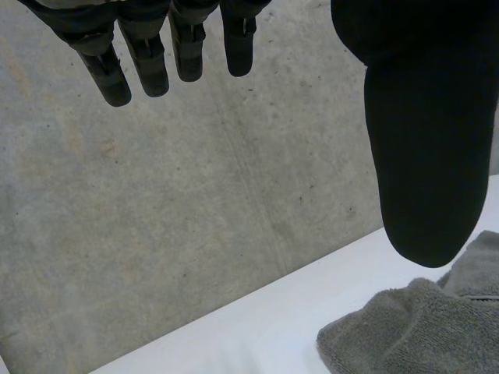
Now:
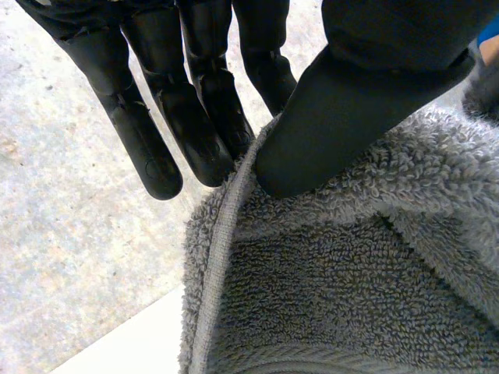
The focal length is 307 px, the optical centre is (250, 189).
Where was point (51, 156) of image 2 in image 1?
[142, 156]
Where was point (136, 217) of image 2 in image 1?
[210, 224]
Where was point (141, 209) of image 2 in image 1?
[216, 217]
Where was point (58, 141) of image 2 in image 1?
[149, 143]
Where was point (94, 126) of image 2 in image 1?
[183, 131]
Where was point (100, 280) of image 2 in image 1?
[171, 279]
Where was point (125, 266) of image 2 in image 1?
[195, 270]
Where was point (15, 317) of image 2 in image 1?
[96, 302]
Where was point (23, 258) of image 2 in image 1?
[109, 249]
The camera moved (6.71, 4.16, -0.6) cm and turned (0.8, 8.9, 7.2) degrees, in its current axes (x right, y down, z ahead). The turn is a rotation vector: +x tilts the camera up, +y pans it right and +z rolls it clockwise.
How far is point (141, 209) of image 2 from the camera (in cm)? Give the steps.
In image 1: (216, 217)
Lens distortion: small
Without the rotation = (216, 217) rotated by (-0.8, -8.9, -7.2) degrees = (171, 229)
Parallax in x = 171 - 141 = 30 px
Pixels from centre = 171 - 250 = -79 px
Depth = (focal length × move right - pixels from centre × move ahead) / parallax = (307 × 6.71 - (-79) × (-0.6)) / 30 = (2059.97 - 47.4) / 30 = 2012.57 / 30 = 67.1 cm
